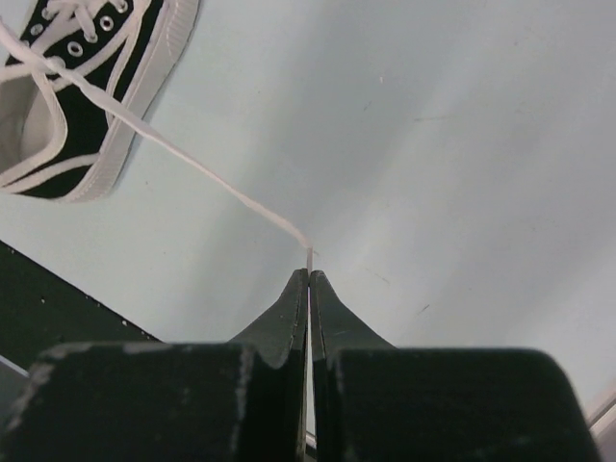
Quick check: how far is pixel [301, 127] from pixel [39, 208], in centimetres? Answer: approximately 26.5 centimetres
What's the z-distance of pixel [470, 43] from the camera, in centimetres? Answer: approximately 27.1 centimetres
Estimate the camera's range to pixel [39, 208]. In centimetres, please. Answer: approximately 35.6 centimetres
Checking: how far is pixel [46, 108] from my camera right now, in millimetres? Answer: approximately 283 millimetres
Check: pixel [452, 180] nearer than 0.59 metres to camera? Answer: yes
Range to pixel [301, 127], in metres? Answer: approximately 0.303 metres
